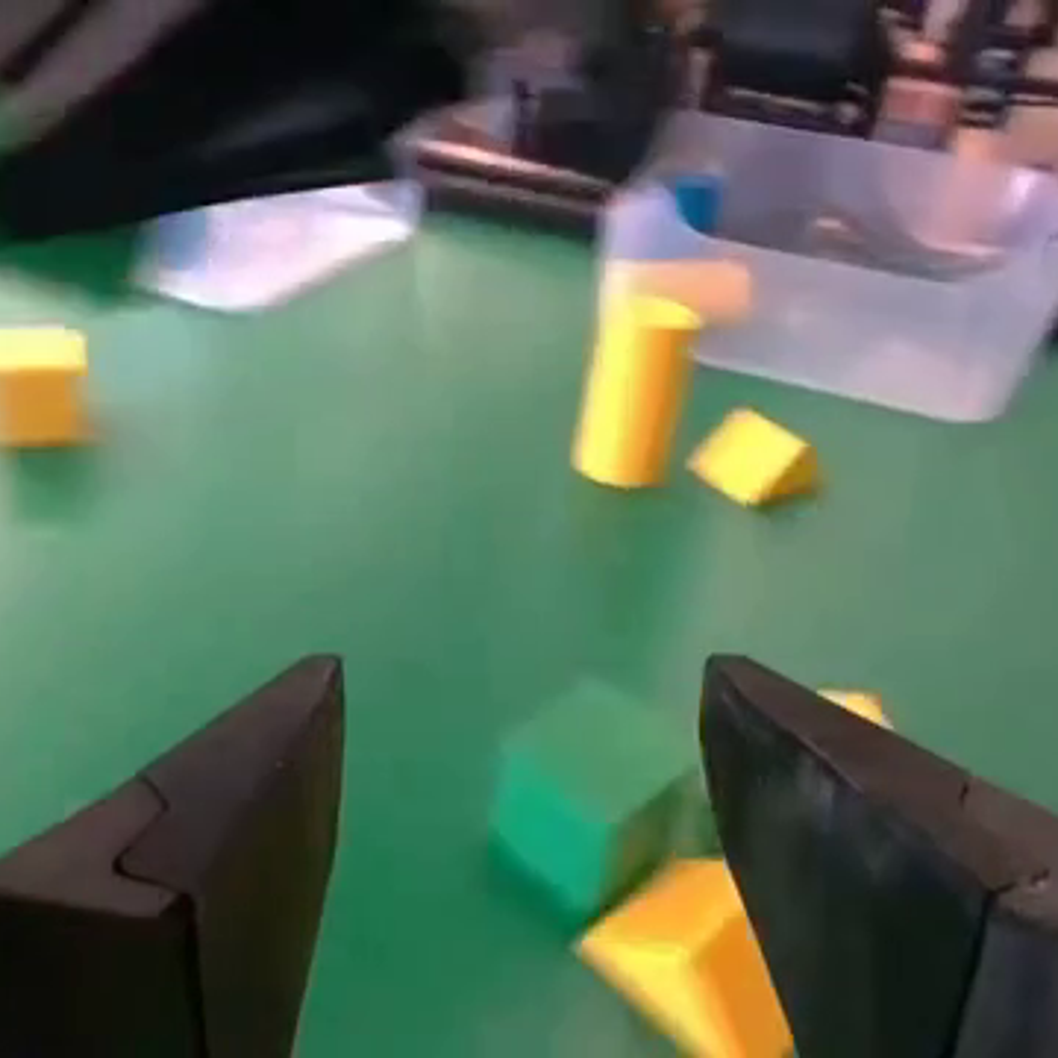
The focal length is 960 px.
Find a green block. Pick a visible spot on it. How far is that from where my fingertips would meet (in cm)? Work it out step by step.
Where the fingertips would meet: pixel (535, 705), depth ~ 11.0 cm
Green block: pixel (595, 762), depth ~ 18.8 cm
Ahead = object depth - fingertip depth = 18.8 - 11.0 = 7.8 cm
Right of the fingertips ~ 1.9 cm
Down from the fingertips ~ 2.5 cm
Distance = sqrt(ahead**2 + right**2 + down**2) = sqrt(7.8**2 + 1.9**2 + 2.5**2) = 8.4 cm
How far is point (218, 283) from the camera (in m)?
0.439
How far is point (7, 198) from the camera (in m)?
0.155
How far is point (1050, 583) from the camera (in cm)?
31.1
